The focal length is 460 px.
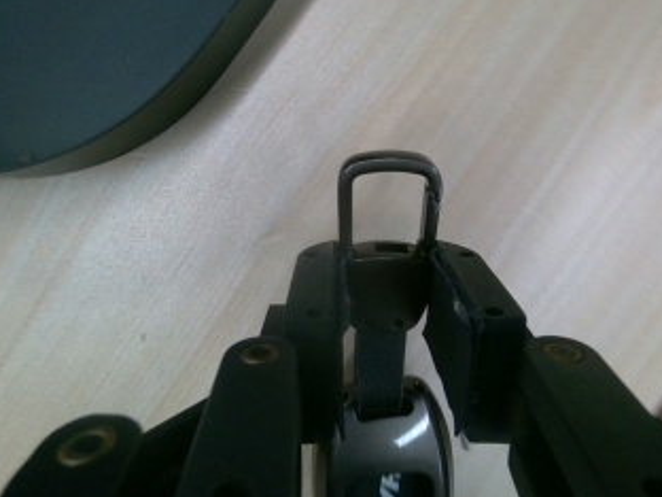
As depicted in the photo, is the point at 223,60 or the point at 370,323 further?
the point at 223,60

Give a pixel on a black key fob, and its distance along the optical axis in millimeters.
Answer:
(382,440), 112 millimeters

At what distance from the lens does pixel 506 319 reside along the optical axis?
73mm

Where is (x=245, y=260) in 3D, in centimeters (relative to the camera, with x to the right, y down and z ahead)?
(-2.6, 0.4, 14.2)

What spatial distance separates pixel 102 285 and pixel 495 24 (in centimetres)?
14.3

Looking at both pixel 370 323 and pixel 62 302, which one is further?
pixel 62 302

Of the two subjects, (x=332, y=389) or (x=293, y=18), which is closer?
(x=332, y=389)

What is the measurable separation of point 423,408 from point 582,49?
4.76 inches

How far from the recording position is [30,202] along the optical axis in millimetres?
133

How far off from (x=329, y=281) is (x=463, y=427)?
0.116 feet

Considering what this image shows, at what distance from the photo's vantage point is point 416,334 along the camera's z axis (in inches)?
5.68

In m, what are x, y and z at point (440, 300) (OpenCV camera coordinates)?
(0.022, 0.010, 0.092)

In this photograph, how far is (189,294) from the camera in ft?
0.46

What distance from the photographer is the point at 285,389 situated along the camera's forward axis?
6.3cm

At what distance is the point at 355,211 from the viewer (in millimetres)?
143

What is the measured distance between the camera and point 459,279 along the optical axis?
0.280ft

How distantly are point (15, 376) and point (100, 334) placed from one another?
2.8cm

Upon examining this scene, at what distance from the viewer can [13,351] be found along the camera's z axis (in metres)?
0.14
